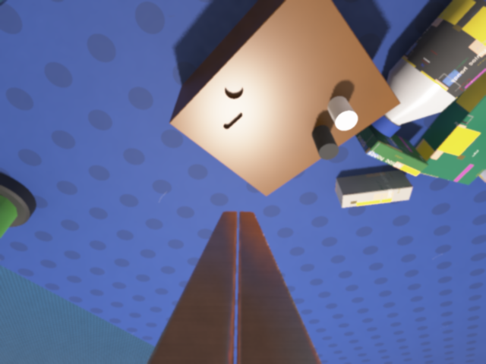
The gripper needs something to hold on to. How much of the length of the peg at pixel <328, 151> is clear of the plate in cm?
~2.8 cm.
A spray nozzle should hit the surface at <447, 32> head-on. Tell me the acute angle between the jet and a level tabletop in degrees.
~25°.
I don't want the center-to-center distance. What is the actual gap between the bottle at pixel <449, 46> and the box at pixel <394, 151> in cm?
~0.7 cm.
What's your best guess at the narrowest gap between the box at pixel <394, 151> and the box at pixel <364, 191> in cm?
~2.9 cm.
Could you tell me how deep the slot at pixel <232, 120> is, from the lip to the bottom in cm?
~0.5 cm.
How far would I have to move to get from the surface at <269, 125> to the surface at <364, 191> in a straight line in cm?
~17.9 cm.
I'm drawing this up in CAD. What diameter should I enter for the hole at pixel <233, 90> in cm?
~1.4 cm.
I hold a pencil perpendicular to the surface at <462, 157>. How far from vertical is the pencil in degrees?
~0°.
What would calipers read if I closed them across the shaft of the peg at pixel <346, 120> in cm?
~1.6 cm.
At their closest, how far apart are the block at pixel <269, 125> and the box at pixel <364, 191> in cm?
~9.9 cm.
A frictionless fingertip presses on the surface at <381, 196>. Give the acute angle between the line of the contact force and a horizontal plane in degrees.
~90°.
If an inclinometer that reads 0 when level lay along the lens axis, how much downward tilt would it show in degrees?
~49°.
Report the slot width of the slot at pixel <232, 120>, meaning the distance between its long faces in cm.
~0.6 cm.
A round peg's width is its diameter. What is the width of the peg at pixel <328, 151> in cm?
~1.5 cm.
